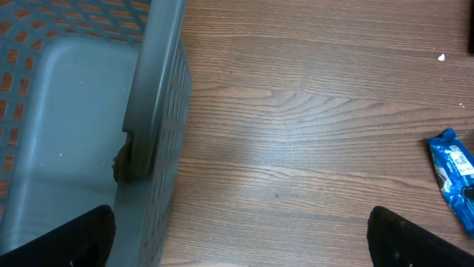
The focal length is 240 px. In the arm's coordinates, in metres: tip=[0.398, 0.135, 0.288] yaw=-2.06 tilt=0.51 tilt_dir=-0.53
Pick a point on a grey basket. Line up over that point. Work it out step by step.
Grey basket: at (96, 87)
Spot straight below the gripper: (234, 164)
Gap right in the picture: about -0.223 m
Gap up in the picture: about 0.121 m
Picture right, in the arm's axes = (cos(yaw), sin(yaw)) = (cos(-2.06), sin(-2.06)) = (-0.470, -0.883)
Picture up, in the arm's axes = (-sin(yaw), cos(yaw)) = (0.883, -0.470)
Move = gap right * picture right + gap up * picture up = -0.223 * (-0.470, -0.883) + 0.121 * (0.883, -0.470) = (0.212, 0.140) m
Target = tip + move = (0.398, 0.135) + (0.212, 0.140) = (0.610, 0.275) m
Distance to move = sqrt(0.212^2 + 0.140^2) = 0.254 m
Lined up before the move (within 0.02 m)? 0.254 >= 0.02, so no
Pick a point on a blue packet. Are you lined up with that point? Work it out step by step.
Blue packet: at (453, 159)
Spot straight below the gripper: (234, 164)
Gap right in the picture: about 0.348 m
Gap up in the picture: about 0.010 m
Picture right, in the arm's axes = (cos(yaw), sin(yaw)) = (cos(-2.06), sin(-2.06)) = (-0.470, -0.883)
Picture up, in the arm's axes = (-sin(yaw), cos(yaw)) = (0.883, -0.470)
Move = gap right * picture right + gap up * picture up = 0.348 * (-0.470, -0.883) + 0.010 * (0.883, -0.470) = (-0.155, -0.312) m
Target = tip + move = (0.398, 0.135) + (-0.155, -0.312) = (0.243, -0.177) m
Distance to move = sqrt((-0.155)^2 + (-0.312)^2) = 0.348 m
Lined up (within 0.02 m)? 0.348 >= 0.02, so no
